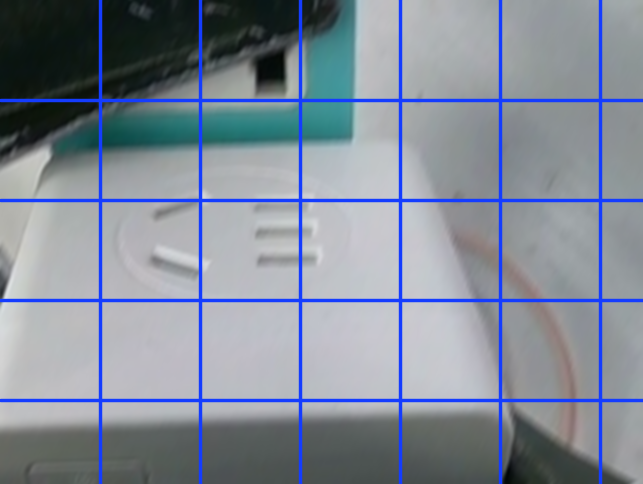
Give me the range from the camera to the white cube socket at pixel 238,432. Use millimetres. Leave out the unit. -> 96
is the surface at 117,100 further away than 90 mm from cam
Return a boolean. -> true
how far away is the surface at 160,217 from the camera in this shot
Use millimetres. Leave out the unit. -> 124
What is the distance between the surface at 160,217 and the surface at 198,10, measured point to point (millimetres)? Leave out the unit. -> 29
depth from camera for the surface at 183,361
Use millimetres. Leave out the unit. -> 102
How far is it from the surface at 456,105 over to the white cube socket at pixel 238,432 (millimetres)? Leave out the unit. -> 201
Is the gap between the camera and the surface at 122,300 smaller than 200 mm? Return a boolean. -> true
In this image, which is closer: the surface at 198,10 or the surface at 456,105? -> surface at 198,10
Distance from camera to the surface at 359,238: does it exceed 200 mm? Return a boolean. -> false
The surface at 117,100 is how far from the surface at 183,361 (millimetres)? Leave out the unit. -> 46
